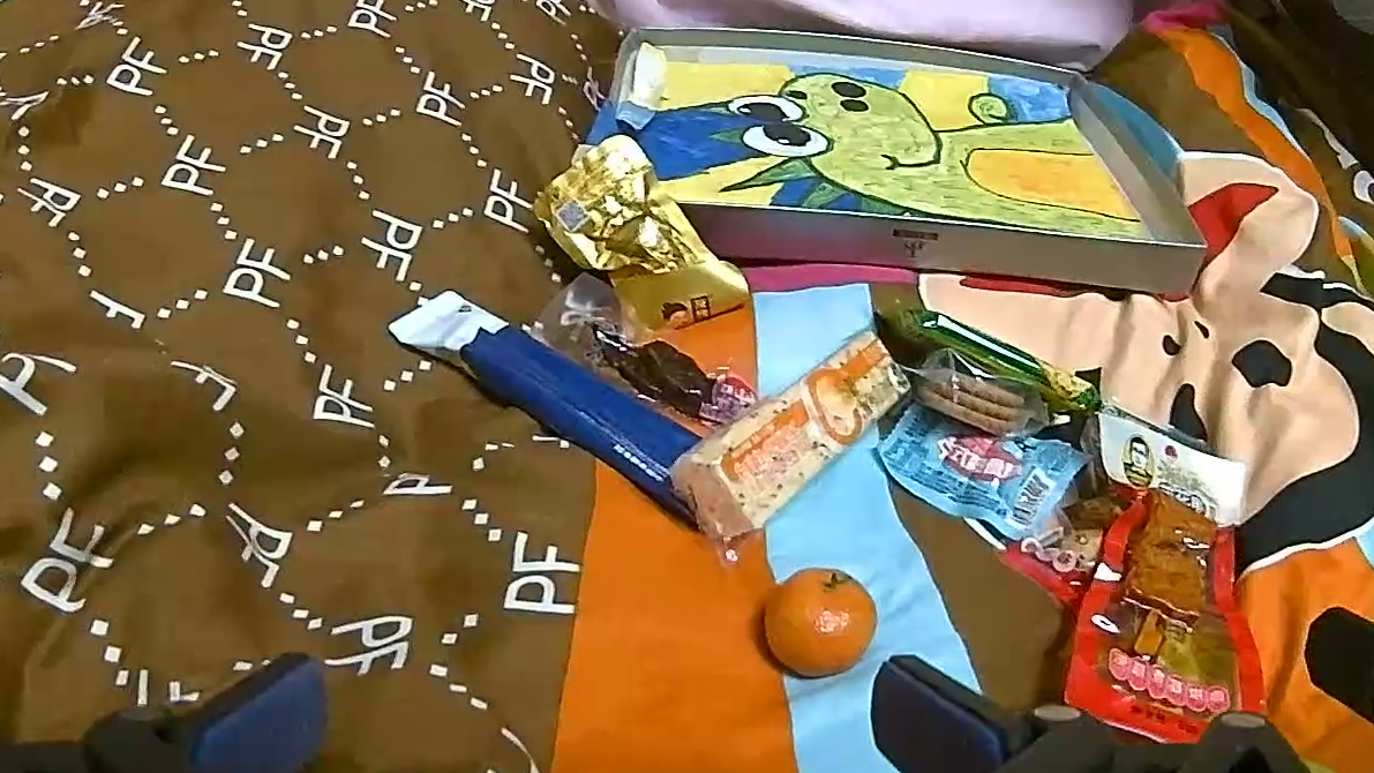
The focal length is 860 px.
**Question:** To blur out the part of the grey tray at (950, 249) for privacy, which half of the image can stay sharp, left or right?
**Answer:** left

**Question:** Is the red packet at (1156, 618)'s pixel x-coordinate less than half the image width?
**Answer:** no

**Question:** Would a right-to-left scan of this photo reach the gold wrapper before the red packet at (1156, 618)?
**Answer:** no

